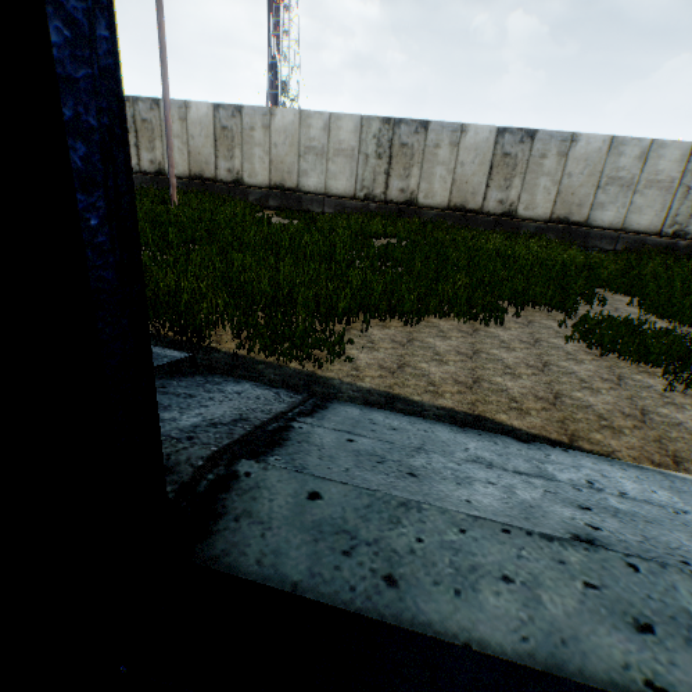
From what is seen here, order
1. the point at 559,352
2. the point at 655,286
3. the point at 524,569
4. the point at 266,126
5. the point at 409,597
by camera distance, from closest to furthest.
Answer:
1. the point at 409,597
2. the point at 524,569
3. the point at 559,352
4. the point at 655,286
5. the point at 266,126

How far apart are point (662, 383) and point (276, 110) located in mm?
16428

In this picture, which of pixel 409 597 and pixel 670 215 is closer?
pixel 409 597

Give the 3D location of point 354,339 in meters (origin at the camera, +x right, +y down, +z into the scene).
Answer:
(0.12, -0.09, 6.78)

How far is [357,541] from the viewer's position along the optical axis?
92.3 inches

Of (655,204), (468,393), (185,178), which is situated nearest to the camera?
(468,393)

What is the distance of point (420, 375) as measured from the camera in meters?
5.85

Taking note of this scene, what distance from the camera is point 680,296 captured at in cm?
1034

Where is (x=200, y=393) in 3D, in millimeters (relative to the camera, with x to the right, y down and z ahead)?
(-1437, 472, 4341)

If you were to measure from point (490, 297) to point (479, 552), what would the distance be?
6737mm

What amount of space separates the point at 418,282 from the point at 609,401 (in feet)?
15.1

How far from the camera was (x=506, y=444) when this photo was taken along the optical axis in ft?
14.3

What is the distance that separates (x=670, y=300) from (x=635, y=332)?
12.0 ft

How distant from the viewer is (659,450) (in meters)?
4.72

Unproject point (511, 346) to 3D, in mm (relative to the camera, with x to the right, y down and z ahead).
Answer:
(2637, 14, 7136)

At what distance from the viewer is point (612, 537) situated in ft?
8.61

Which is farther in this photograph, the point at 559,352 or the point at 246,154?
the point at 246,154

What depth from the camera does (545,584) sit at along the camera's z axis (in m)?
2.21

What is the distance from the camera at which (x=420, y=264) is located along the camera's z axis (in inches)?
421

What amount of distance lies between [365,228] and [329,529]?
13233 mm

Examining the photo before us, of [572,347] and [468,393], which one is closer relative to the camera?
[468,393]

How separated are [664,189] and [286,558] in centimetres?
1834

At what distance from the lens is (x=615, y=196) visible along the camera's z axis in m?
15.8
